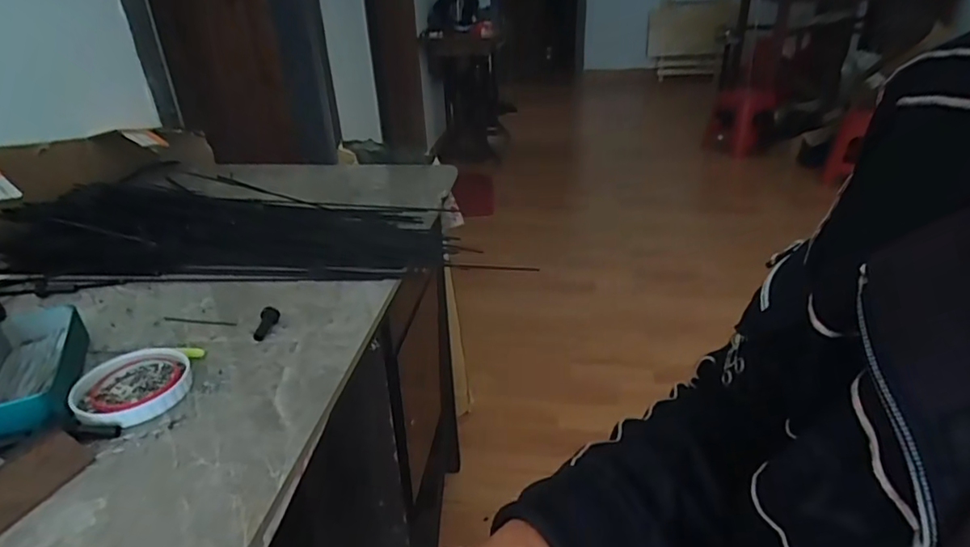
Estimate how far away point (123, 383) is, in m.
0.475
